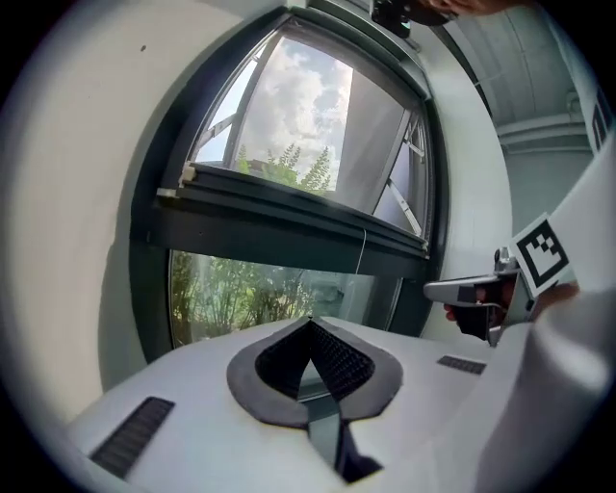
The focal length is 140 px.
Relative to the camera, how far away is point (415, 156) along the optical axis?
0.488m

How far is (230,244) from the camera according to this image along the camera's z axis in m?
0.207

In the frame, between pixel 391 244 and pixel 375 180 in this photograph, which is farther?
pixel 375 180

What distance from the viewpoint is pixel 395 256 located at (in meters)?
0.355

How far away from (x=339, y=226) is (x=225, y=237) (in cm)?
19.4

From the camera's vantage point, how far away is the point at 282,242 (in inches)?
9.34

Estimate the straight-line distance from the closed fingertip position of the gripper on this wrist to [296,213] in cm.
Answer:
16.8

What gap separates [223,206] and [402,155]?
75.8 centimetres

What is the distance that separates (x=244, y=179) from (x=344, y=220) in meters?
0.186

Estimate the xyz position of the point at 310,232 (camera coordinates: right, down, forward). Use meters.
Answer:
(0.001, -0.024, 0.253)

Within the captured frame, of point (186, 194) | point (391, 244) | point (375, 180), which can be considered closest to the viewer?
point (186, 194)

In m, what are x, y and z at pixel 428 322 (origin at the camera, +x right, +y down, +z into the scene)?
(0.433, 0.277, 0.410)

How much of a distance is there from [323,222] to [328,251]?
56mm

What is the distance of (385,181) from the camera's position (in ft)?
1.976

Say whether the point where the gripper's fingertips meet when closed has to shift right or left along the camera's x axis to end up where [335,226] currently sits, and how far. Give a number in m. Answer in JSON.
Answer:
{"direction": "right", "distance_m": 0.039}

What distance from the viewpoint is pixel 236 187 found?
0.636ft

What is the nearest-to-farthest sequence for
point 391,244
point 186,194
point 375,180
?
point 186,194 < point 391,244 < point 375,180

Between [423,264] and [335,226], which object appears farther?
[423,264]

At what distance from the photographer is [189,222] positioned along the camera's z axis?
0.178 metres

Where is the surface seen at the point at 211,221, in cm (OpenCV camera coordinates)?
(-14.6, -3.6, 19.1)

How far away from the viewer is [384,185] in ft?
1.996

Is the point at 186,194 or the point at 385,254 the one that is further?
the point at 385,254

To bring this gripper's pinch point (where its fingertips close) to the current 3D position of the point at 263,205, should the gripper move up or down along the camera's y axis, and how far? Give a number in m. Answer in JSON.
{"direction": "up", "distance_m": 0.115}

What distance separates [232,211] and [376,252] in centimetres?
30.6

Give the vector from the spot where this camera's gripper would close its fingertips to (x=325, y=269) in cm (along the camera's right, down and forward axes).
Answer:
(2.2, -0.9, 16.6)

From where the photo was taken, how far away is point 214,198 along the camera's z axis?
0.601ft

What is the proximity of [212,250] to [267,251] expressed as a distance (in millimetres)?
86
